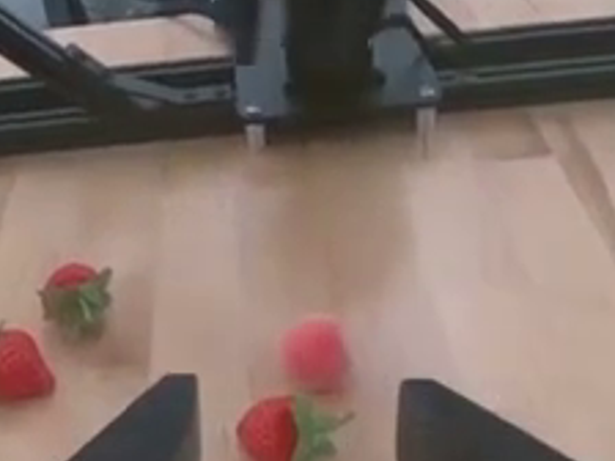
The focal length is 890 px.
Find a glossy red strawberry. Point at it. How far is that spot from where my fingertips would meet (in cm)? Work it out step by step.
Where the fingertips would meet: pixel (304, 450), depth ≈ 10.9 cm
Glossy red strawberry: pixel (78, 286), depth ≈ 43.6 cm
Ahead = object depth − fingertip depth = 43.6 − 10.9 = 32.7 cm
Right of the fingertips ≈ -7.9 cm
Down from the fingertips ≈ -2.4 cm
Distance = √(ahead² + right² + down²) = √(32.7² + (-7.9)² + (-2.4)²) = 33.7 cm
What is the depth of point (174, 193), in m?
0.538
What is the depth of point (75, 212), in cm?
53.3
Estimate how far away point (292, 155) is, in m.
0.559
